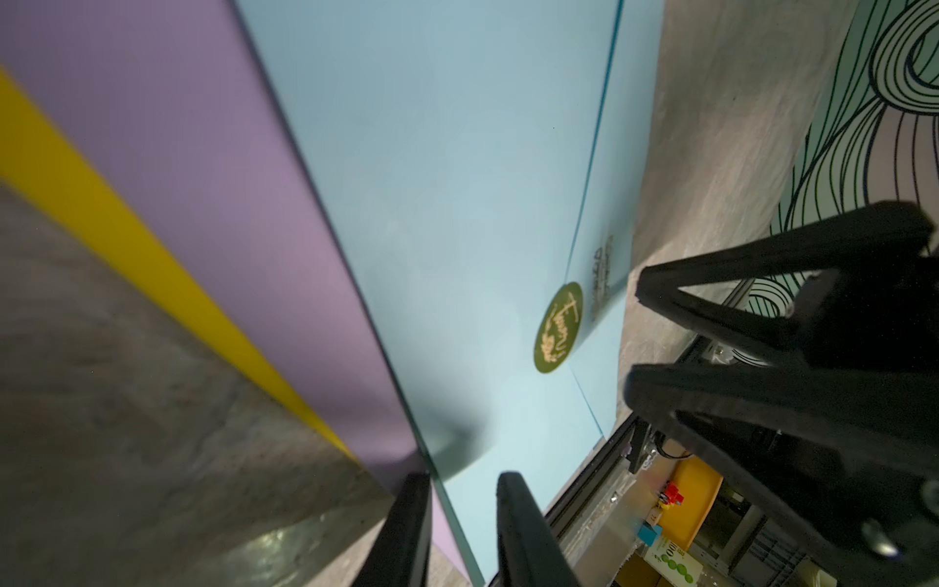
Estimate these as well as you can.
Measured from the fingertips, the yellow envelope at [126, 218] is 9.1 centimetres away.
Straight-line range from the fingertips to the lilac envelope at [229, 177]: 8.9 centimetres.
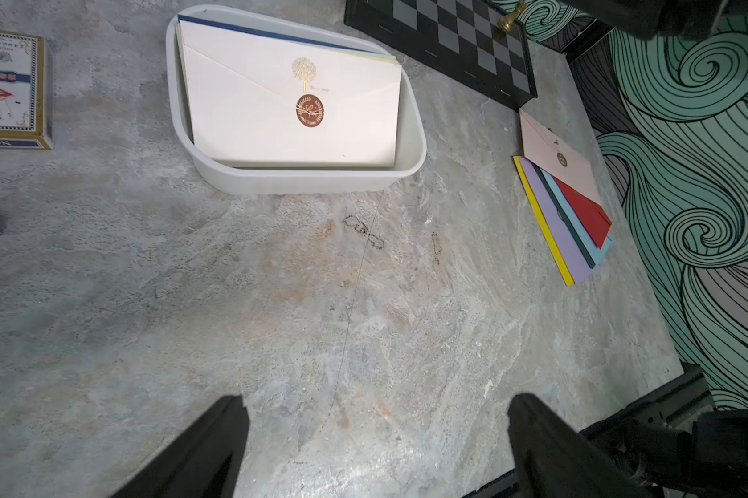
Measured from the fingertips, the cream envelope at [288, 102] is 27.8 centimetres away.
